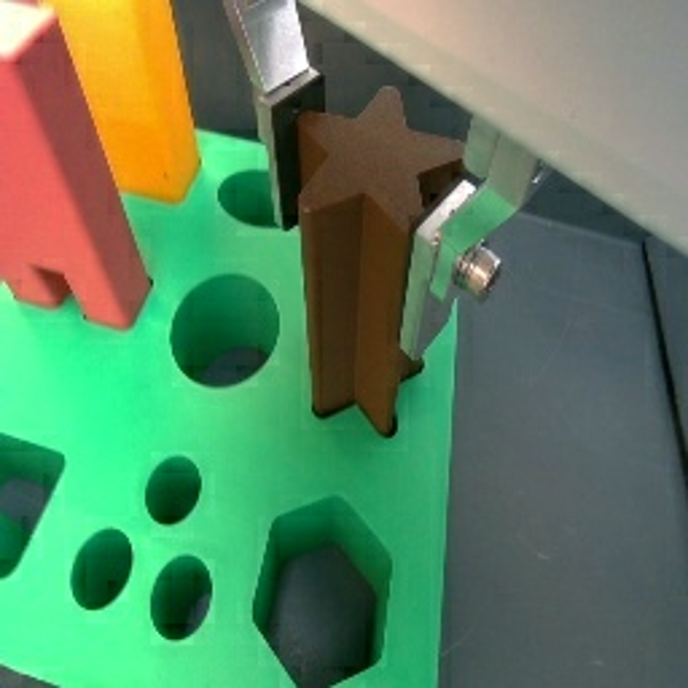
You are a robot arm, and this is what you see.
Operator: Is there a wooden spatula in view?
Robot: No
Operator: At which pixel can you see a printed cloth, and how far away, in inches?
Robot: Printed cloth not visible
Operator: what depth is the point at (366, 425) at
I need it in inches. Leave out the unit.
Robot: 7
